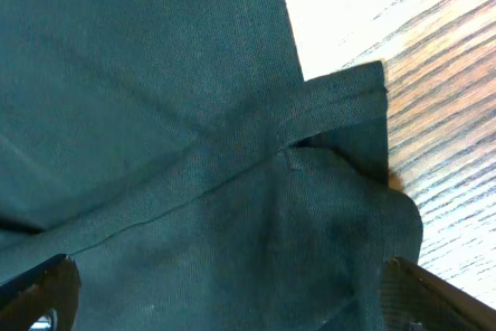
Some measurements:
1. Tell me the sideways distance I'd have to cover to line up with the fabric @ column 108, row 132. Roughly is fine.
6 centimeters left
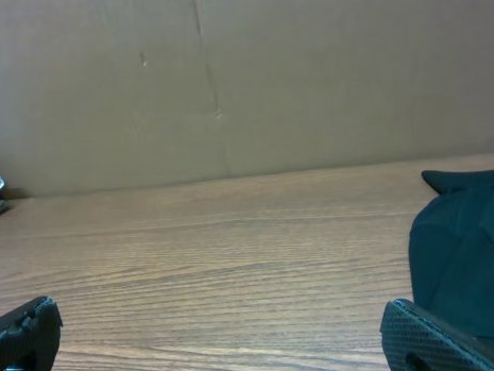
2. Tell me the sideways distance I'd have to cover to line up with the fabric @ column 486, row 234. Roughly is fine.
28 centimeters right
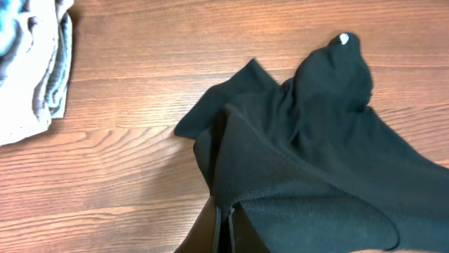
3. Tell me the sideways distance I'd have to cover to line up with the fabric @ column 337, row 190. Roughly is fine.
19 centimeters right
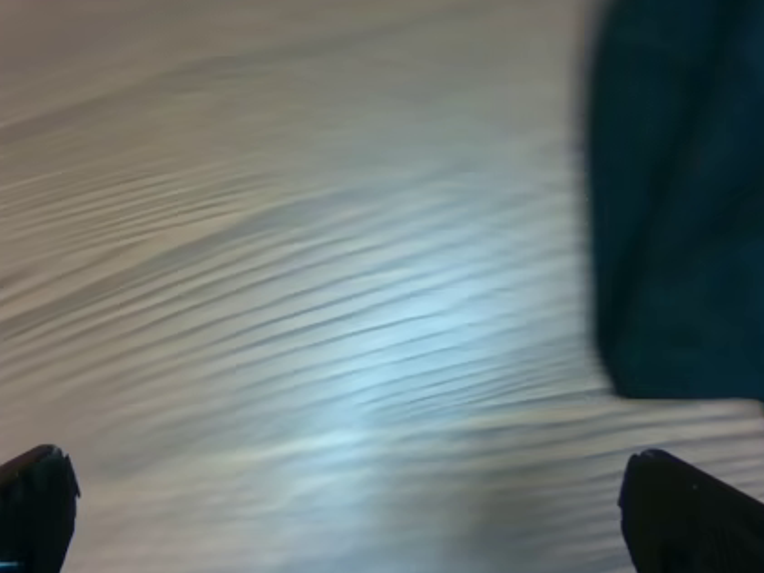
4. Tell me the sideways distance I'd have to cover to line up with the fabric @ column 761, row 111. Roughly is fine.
18 centimeters right
